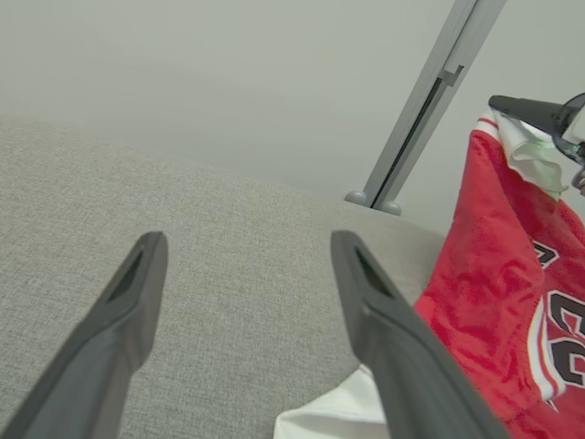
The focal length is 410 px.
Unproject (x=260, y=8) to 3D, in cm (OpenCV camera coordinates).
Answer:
(-5.0, -33.0, 63.7)

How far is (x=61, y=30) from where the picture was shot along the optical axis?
2.116 feet

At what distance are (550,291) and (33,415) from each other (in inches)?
14.66

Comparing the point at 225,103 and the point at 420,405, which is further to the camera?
the point at 225,103

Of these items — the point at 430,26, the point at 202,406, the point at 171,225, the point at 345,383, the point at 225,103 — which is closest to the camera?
the point at 202,406

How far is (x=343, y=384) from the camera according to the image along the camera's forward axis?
0.234 meters

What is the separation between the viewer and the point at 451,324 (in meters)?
0.288

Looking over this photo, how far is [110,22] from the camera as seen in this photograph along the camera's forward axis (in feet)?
2.104

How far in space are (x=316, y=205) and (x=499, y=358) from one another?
0.727 feet

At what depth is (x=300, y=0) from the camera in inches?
24.87

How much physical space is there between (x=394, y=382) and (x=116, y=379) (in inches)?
1.85

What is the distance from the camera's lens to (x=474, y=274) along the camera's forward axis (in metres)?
0.295

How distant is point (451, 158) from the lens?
76.5 centimetres

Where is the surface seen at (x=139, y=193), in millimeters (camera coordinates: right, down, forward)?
(-127, -21, 335)

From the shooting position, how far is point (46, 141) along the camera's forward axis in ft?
1.231

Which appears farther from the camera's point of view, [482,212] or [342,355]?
[482,212]

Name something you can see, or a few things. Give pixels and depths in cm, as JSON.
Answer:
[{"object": "grey post", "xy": [451, 52], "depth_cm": 67.5}, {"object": "red cloth", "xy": [560, 297], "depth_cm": 33.7}]

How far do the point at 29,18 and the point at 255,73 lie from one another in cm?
38.5
